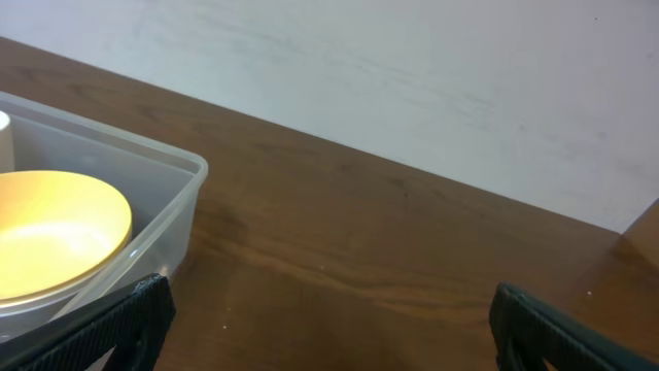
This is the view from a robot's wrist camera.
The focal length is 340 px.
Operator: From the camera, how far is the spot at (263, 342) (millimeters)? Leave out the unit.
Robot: 259
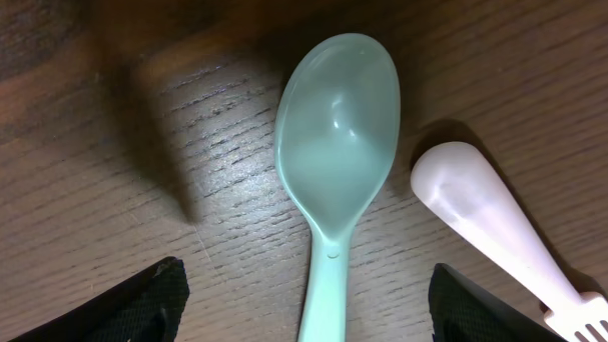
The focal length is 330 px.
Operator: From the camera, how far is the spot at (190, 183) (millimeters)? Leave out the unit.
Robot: 98
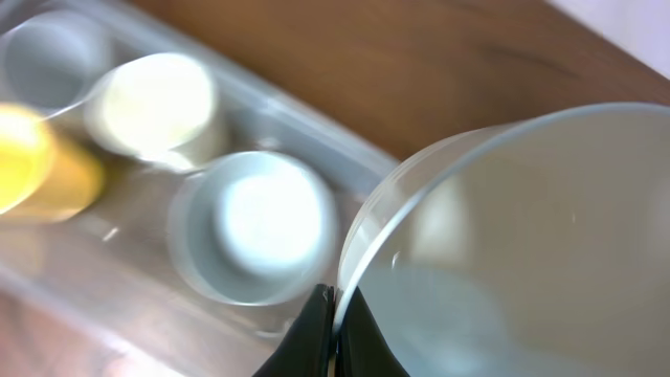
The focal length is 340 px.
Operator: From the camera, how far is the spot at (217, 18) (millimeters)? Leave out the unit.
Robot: 352
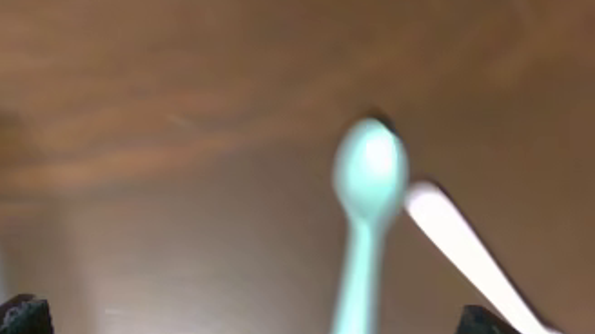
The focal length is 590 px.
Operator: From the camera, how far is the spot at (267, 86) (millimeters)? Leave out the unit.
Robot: 329
